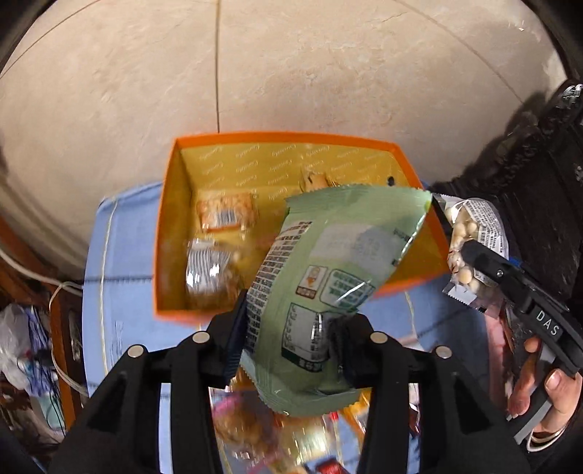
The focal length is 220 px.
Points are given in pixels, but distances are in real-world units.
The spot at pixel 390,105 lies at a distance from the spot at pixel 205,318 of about 0.335 m.
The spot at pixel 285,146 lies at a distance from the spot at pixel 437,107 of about 0.247 m.
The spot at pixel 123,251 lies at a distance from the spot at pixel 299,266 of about 0.311 m.
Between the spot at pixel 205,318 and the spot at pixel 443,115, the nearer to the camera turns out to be the spot at pixel 205,318.
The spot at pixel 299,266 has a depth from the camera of 0.098 m.
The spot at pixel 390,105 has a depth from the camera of 0.244 m.
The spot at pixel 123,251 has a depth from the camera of 0.273 m.
